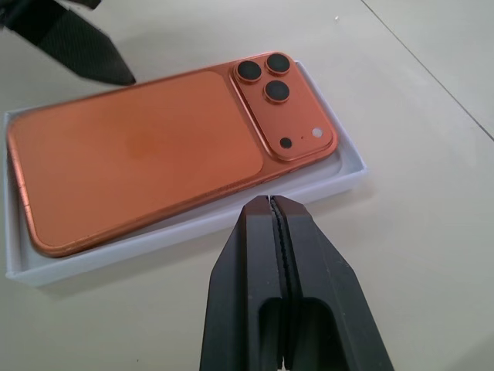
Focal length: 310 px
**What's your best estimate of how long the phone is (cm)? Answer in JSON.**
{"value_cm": 16.7}

